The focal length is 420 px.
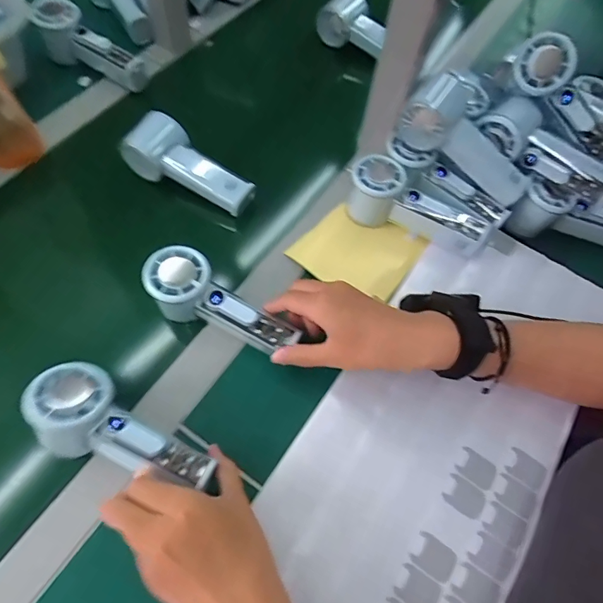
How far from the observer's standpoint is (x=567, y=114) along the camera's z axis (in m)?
0.45

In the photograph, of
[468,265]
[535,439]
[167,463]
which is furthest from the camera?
[468,265]

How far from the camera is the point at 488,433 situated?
37.7cm

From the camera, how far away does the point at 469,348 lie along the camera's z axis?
12.98 inches

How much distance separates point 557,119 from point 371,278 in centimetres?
26.1

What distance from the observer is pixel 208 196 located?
1.566ft

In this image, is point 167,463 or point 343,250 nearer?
point 167,463

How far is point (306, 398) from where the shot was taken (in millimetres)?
441

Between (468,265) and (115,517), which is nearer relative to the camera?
(115,517)

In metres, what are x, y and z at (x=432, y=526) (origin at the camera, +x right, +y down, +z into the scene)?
(0.106, 0.182, 0.340)

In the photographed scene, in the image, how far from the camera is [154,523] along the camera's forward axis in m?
0.28

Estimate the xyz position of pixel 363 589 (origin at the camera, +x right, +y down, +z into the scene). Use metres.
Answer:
(0.047, 0.221, 0.322)

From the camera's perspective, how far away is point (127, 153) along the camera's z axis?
472 millimetres

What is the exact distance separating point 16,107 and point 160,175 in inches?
6.41

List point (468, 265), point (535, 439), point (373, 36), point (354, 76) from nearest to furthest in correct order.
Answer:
point (535, 439) → point (468, 265) → point (373, 36) → point (354, 76)

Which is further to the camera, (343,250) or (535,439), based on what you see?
(343,250)

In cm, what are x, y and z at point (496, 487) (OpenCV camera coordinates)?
(16.5, 15.8, 35.7)

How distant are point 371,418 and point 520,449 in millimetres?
138

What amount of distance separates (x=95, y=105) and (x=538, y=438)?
65.9 centimetres

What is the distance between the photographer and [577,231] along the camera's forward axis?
18.98 inches

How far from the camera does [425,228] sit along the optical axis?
1.494 ft

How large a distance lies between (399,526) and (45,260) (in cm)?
61.3

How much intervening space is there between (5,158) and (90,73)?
176 millimetres
